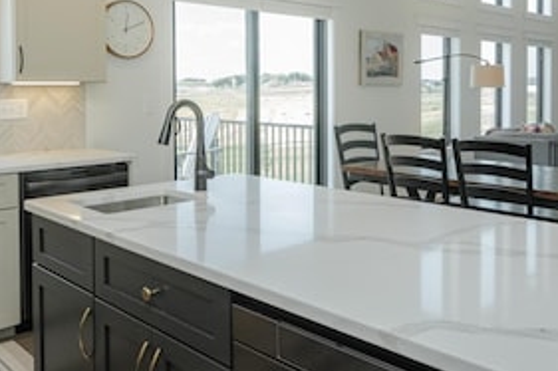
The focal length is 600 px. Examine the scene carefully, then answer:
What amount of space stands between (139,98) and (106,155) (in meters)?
0.81

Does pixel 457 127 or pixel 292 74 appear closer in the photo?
pixel 292 74

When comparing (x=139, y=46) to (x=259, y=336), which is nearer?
(x=259, y=336)

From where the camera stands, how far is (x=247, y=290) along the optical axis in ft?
4.36

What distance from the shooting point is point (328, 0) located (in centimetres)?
553

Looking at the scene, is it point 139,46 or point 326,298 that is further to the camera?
point 139,46

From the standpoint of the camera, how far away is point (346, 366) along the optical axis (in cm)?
113

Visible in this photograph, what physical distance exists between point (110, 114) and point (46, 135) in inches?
17.6

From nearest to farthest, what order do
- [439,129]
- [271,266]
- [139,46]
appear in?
1. [271,266]
2. [139,46]
3. [439,129]

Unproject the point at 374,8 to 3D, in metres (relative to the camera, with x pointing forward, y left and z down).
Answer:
(6.07, -1.00, -1.86)

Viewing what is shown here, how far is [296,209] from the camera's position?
2.07 meters

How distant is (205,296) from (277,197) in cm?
88

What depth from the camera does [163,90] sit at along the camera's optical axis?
4.46 meters

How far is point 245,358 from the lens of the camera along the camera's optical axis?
137 centimetres

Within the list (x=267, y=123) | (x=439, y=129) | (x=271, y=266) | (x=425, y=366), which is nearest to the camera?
(x=425, y=366)

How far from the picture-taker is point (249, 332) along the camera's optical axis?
1350mm

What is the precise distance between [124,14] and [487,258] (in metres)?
3.37

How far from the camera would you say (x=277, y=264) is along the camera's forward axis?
144cm

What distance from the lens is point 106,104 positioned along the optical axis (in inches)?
163

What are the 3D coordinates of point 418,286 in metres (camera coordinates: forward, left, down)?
(1.27, -0.29, 0.20)

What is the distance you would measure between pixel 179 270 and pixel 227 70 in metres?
3.67

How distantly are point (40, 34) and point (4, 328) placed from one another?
1633 mm

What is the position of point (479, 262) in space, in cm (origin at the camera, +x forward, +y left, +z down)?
(143, -47, 17)
